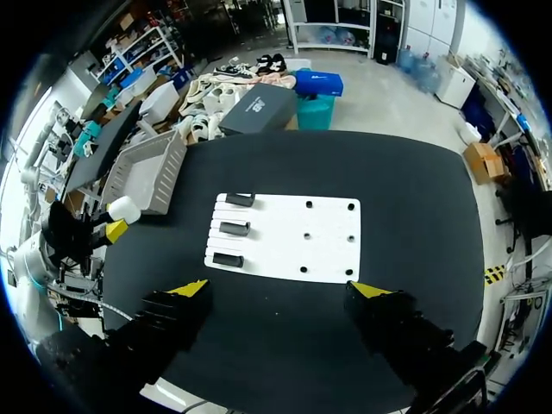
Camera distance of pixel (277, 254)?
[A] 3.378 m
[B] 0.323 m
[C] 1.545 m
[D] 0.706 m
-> [B] 0.323 m
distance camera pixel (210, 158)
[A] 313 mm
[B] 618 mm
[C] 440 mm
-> [C] 440 mm
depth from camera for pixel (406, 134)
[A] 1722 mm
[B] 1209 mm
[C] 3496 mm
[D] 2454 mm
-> [B] 1209 mm
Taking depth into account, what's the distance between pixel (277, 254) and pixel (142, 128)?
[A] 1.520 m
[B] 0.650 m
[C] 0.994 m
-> [A] 1.520 m
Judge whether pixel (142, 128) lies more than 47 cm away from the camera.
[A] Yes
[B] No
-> [A] Yes
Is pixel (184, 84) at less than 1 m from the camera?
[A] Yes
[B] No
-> [B] No
